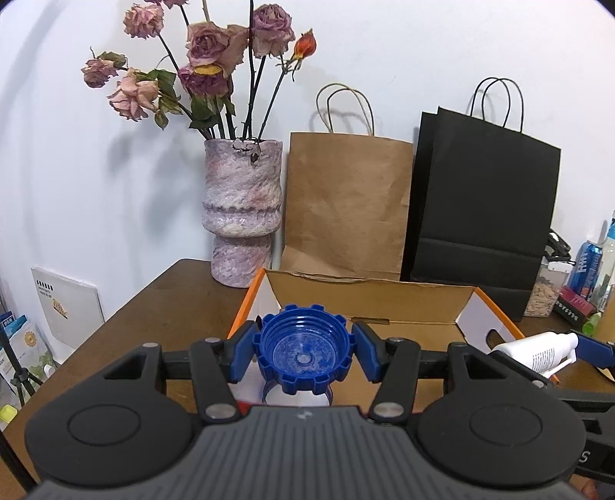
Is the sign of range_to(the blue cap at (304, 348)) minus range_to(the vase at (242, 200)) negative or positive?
negative

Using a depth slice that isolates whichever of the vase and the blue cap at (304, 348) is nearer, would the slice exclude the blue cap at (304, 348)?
no

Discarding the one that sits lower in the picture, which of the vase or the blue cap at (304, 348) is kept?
the vase

